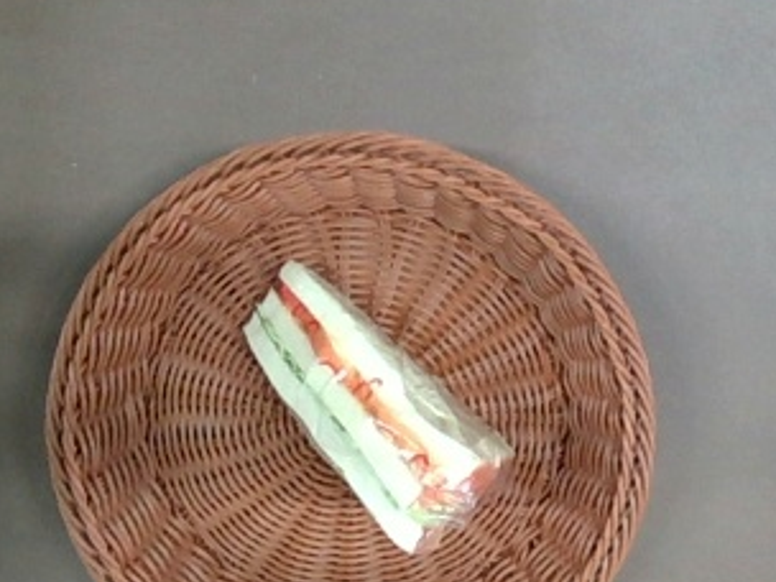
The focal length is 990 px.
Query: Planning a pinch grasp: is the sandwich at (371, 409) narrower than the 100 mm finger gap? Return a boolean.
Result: True
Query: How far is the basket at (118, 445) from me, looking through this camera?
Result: About 505 mm.
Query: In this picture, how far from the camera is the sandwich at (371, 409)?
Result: About 431 mm.
